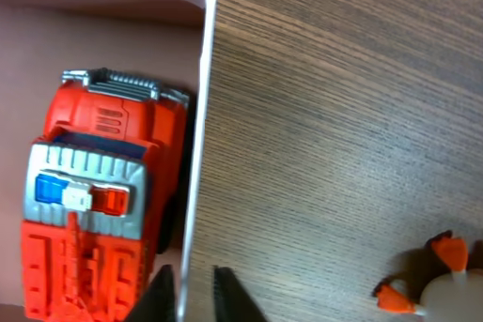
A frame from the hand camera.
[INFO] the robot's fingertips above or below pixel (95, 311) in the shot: above
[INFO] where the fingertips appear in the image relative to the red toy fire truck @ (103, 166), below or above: below
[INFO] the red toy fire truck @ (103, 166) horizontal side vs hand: left
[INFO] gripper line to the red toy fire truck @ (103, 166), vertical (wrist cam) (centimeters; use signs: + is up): 3
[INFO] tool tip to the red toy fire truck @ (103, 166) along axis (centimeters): 2
